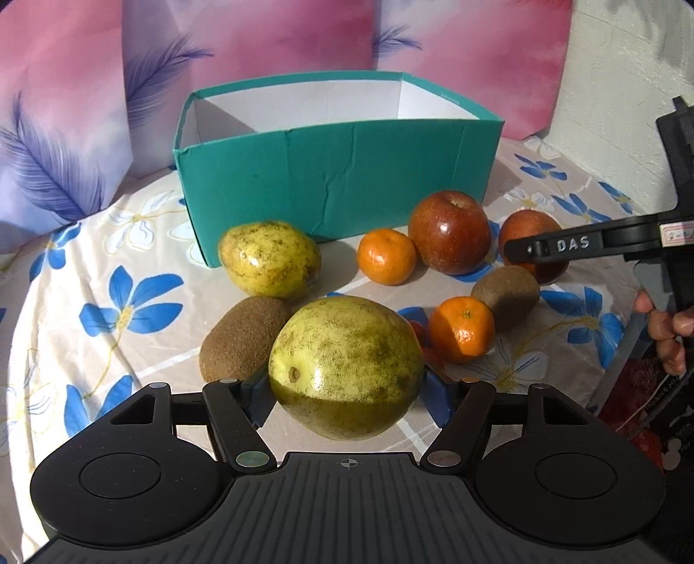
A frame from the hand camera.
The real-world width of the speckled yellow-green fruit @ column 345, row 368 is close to six centimetres.
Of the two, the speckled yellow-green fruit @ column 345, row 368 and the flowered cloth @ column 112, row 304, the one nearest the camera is the speckled yellow-green fruit.
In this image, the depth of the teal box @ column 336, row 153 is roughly twenty-one centimetres.
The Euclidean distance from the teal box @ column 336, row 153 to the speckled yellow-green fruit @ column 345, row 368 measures sixteen centimetres.
